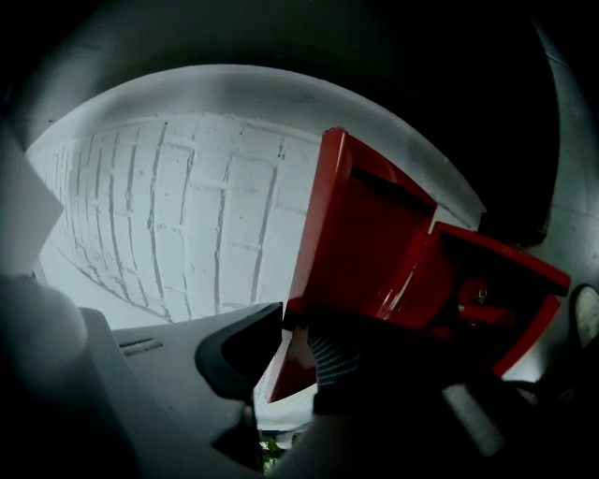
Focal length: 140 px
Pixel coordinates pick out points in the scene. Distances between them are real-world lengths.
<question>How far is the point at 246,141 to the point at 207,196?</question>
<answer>Close to 9.1 centimetres.</answer>
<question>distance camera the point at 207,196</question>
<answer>Roughly 17.2 centimetres.</answer>
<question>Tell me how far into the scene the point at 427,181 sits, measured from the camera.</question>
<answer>The point at 427,181 sits about 19.2 centimetres away.</answer>
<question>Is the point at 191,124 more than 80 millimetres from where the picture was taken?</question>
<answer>yes</answer>
